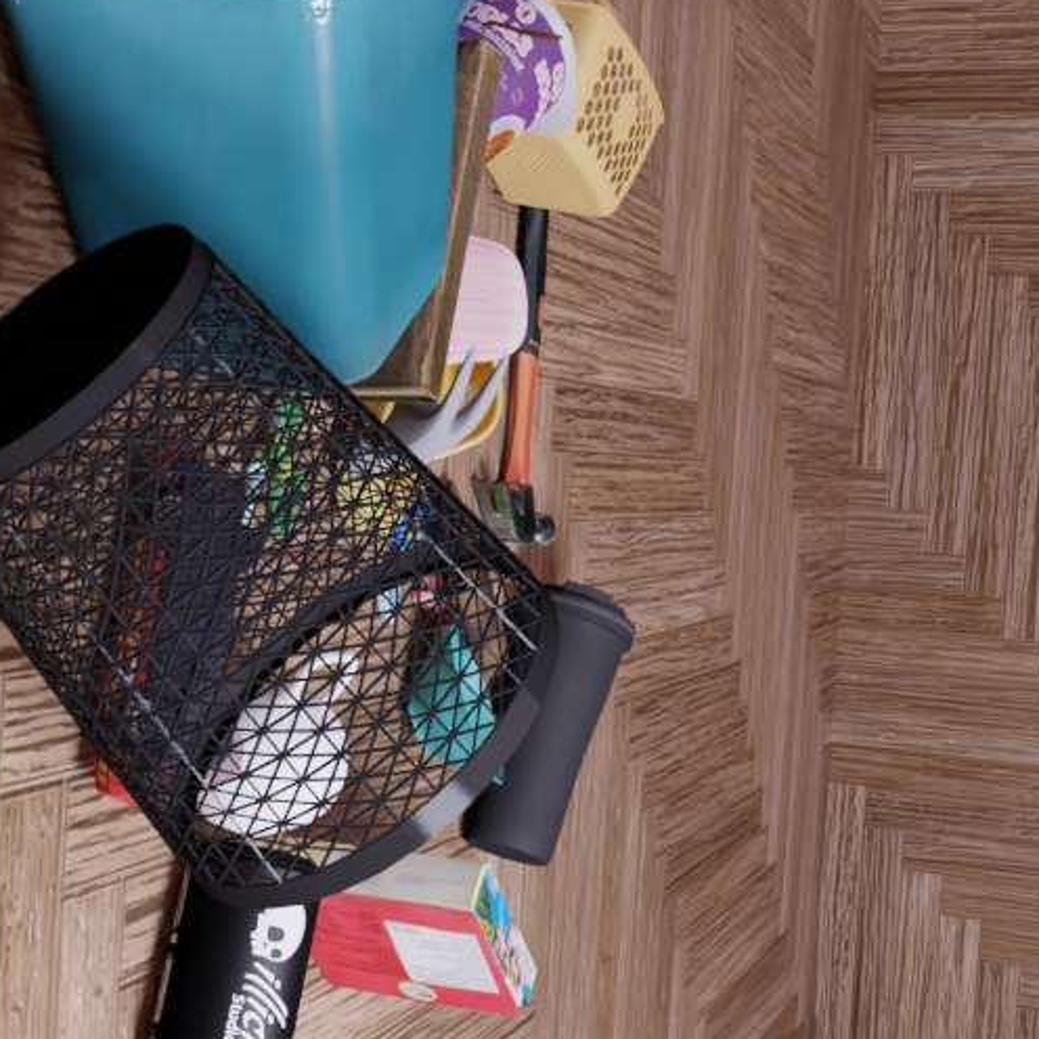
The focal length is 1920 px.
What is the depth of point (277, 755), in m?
1.050
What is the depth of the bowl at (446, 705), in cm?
140.0
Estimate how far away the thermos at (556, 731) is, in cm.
156.3
